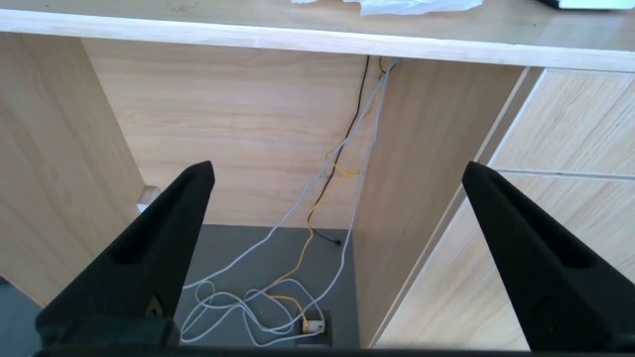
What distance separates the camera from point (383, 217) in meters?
0.814

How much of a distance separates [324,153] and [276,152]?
0.482 feet

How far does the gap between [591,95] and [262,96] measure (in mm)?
716

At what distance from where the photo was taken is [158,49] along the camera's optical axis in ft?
2.651

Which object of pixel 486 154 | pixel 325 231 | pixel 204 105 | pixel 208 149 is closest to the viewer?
pixel 486 154

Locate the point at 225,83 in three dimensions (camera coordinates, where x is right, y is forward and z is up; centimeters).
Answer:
(-24.0, 86.2, 26.2)

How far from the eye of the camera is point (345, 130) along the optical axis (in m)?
0.948

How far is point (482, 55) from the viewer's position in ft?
0.890

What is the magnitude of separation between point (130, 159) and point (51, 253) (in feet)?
1.193

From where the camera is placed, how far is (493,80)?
0.368m

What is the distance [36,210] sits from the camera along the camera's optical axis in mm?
692

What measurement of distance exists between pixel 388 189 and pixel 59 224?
2.453 ft

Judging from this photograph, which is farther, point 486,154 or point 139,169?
point 139,169

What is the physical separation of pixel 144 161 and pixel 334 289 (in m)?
0.743

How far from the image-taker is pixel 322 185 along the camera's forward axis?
1.115 m

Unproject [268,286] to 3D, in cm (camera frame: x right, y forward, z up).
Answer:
(-17.0, 112.9, -33.6)

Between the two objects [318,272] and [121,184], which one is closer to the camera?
[121,184]

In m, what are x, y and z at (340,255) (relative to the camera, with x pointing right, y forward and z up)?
(0.078, 1.212, -0.251)

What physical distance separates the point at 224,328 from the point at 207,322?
0.057m

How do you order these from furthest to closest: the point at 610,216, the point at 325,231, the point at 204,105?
the point at 325,231 → the point at 204,105 → the point at 610,216

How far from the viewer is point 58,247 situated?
0.756m

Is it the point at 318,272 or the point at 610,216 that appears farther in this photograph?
the point at 318,272

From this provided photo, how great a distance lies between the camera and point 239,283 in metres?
1.134
